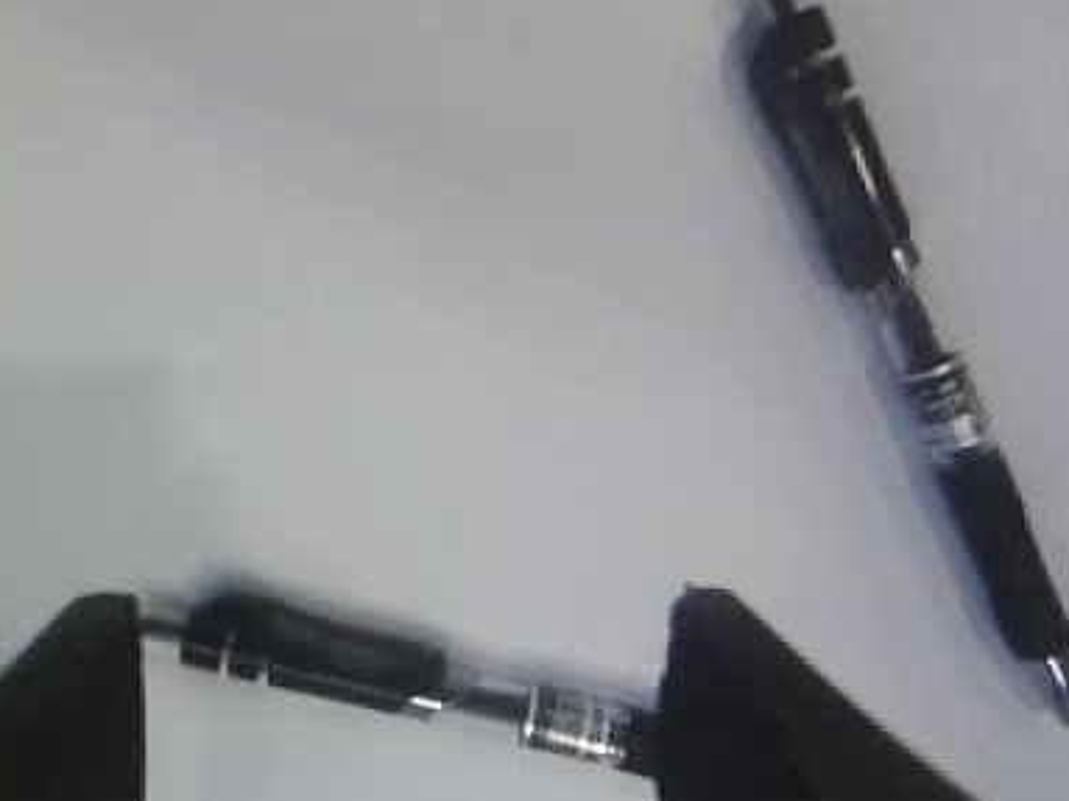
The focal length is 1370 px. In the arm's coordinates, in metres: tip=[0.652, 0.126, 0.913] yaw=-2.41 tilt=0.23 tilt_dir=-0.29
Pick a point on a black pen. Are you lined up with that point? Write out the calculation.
Black pen: pixel (241, 632)
Going straight down, the gripper lands at: (481, 372)
Error right in the image: about -0.044 m
Error up in the image: about -0.051 m
Image right, in the arm's axes = (cos(yaw), sin(yaw)) = (cos(-2.41), sin(-2.41)) = (-0.744, -0.668)
Image up, in the arm's axes = (-sin(yaw), cos(yaw)) = (0.668, -0.744)
Move = error right * image right + error up * image up = -0.044 * (-0.744, -0.668) + (-0.051) * (0.668, -0.744) = (-0.001, 0.067) m
Target = tip + move = (0.652, 0.126) + (-0.001, 0.067) = (0.651, 0.193) m
Distance to move = sqrt((-0.001)^2 + 0.067^2) = 0.067 m
Lined up (within 0.02 m)? 0.067 >= 0.02, so no
